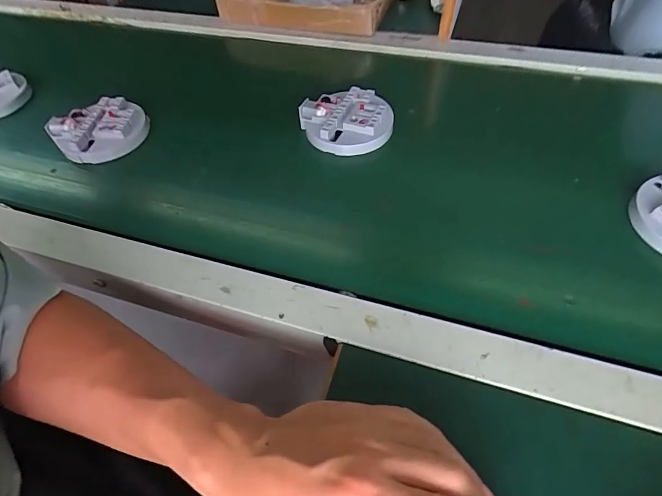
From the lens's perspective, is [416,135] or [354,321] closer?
[354,321]

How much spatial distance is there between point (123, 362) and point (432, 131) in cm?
54.3

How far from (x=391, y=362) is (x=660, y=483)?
18.1cm

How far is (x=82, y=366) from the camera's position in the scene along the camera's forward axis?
273 mm

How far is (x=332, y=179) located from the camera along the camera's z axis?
2.701ft

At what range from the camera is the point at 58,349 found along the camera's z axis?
278mm

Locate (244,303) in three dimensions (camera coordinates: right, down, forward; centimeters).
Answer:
(-7.3, 4.7, 33.5)

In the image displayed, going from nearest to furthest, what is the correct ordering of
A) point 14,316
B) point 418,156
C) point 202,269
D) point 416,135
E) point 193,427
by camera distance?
point 193,427, point 14,316, point 202,269, point 416,135, point 418,156

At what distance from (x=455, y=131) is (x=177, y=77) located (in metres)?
0.508

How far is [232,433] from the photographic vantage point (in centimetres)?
24.0

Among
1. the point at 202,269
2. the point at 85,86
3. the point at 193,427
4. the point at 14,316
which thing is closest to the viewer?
the point at 193,427

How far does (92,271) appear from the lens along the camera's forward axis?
368 mm

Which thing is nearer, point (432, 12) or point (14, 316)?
point (14, 316)

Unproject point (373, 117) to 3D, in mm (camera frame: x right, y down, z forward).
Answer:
(48, -151, 458)

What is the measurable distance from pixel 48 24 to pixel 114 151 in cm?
56.4

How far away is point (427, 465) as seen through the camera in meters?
0.217

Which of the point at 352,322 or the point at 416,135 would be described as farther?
the point at 416,135

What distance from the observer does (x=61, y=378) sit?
0.269 meters

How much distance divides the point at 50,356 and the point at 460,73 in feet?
1.797

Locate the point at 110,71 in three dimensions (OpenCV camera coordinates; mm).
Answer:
(-449, -359, 809)

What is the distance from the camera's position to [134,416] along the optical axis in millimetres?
257

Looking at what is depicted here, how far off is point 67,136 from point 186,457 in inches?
16.29

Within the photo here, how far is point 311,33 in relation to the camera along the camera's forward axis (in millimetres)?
585
